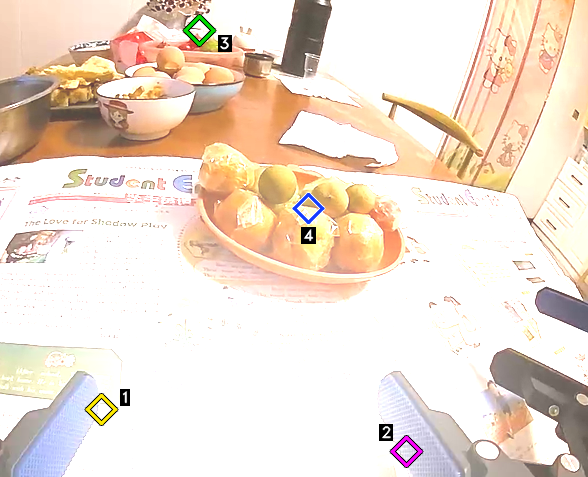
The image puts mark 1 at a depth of 12.8 cm.
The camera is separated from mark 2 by 8.7 cm.
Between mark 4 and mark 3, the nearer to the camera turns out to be mark 4.
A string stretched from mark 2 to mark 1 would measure 13.2 cm.
